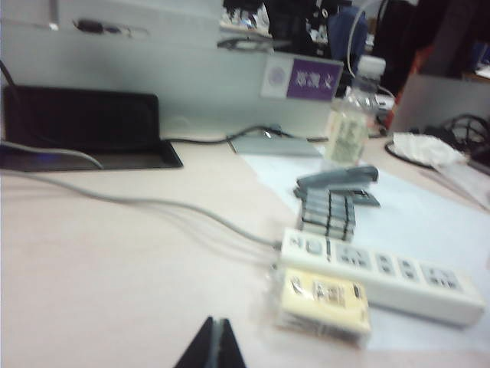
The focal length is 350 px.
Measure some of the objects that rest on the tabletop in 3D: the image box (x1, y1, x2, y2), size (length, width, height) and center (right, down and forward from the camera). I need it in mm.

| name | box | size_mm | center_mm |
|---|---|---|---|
| yellow box | [277, 268, 371, 345] | [75, 46, 31] | [68, 110, 308] |

